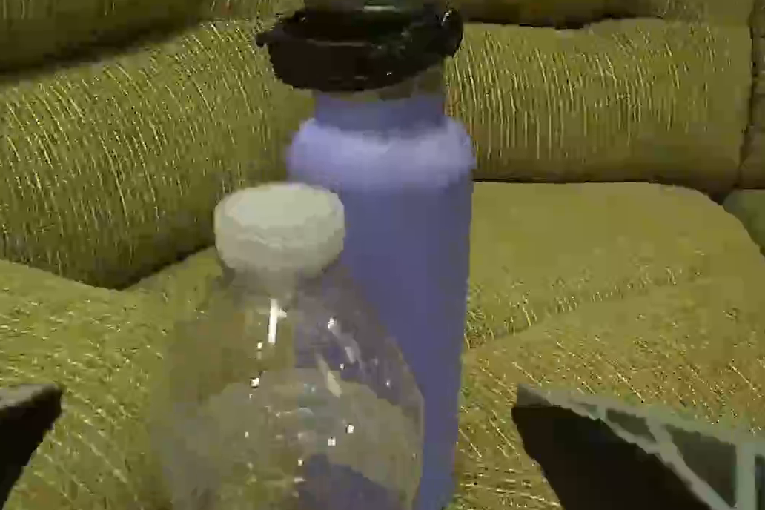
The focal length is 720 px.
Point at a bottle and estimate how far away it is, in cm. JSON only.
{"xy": [288, 442], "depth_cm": 14.8}
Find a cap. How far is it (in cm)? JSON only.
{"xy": [275, 227], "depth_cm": 14.6}
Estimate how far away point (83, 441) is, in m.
0.269
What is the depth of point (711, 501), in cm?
7.1
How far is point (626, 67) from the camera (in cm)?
91.5
